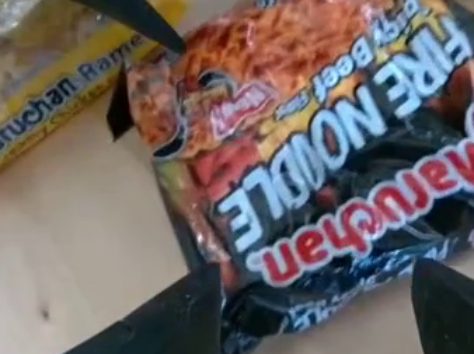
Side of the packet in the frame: right.
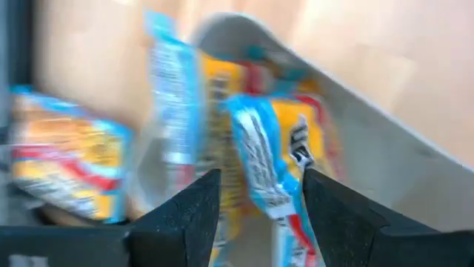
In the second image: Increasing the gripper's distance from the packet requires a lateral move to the right.
